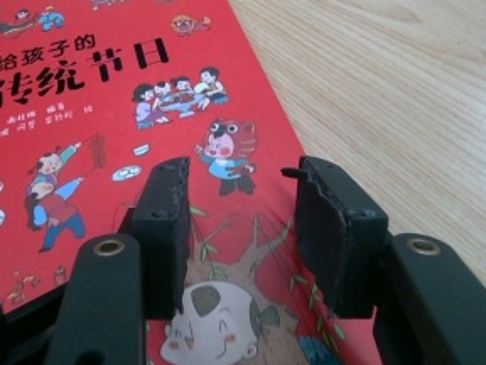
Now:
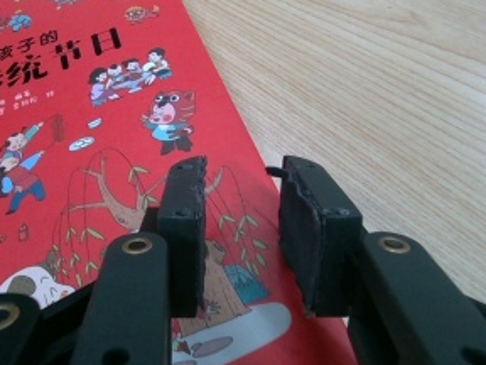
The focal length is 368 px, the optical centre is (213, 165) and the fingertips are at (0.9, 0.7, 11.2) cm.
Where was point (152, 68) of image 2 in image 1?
[205, 90]
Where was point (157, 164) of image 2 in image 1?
[217, 207]
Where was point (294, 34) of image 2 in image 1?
[355, 63]
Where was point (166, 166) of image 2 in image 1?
[225, 210]
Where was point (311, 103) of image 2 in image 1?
[377, 145]
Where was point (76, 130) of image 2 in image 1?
[120, 157]
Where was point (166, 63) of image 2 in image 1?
[221, 86]
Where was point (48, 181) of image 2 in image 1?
[88, 216]
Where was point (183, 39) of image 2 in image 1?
[238, 60]
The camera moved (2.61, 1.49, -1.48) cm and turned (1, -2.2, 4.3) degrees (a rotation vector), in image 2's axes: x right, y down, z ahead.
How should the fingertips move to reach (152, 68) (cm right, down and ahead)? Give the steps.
Match in image 1: (205, 90)
Lens distortion: small
Corrected for the turn = (205, 90) rotated by (-1, 2.2, -4.3) degrees = (214, 97)
Disparity in x = 214 − 152 = 62 px
Pixels from centre = 214 − 213 = 1 px
Depth = (focal length × move right − pixels from centre × move ahead) ÷ disparity = (368 × 2.61 − 1 × (-1.48)) ÷ 62 = (960.48 − (-1.48)) ÷ 62 = 961.96 ÷ 62 = 15.5 cm
Right of the camera = (x − centre x) × depth ÷ focal length = (152 − 213) × 15.5 ÷ 368 = -2.6 cm
Down from the camera = (y − centre y) × depth ÷ focal length = (68 − 165) × 15.5 ÷ 368 = -4.1 cm
From the fingertips = (right, down, depth) − fingertips = (-2.6, -4.1, 15.5) − (0.9, 0.7, 11.2) = (-3.5, -4.8, 4.3) cm
Between the fingers? no
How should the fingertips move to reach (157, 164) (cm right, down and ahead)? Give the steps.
Match in image 1: (217, 207)
Lens distortion: small
Corrected for the turn = (217, 207) rotated by (-1, 2.2, -4.3) degrees = (235, 213)
Disparity in x = 235 − 157 = 78 px
Pixels from centre = 235 − 213 = 22 px
Depth = (focal length × move right − pixels from centre × move ahead) ÷ disparity = (368 × 2.61 − 22 × (-1.48)) ÷ 78 = (960.48 − (-32.56)) ÷ 78 = 993.04 ÷ 78 = 12.7 cm
Right of the camera = (x − centre x) × depth ÷ focal length = (157 − 213) × 12.7 ÷ 368 = -1.9 cm
Down from the camera = (y − centre y) × depth ÷ focal length = (164 − 165) × 12.7 ÷ 368 = 0.0 cm
From the fingertips = (right, down, depth) − fingertips = (-1.9, 0.0, 12.7) − (0.9, 0.7, 11.2) = (-2.8, -0.7, 1.5) cm
Between the fingers? no
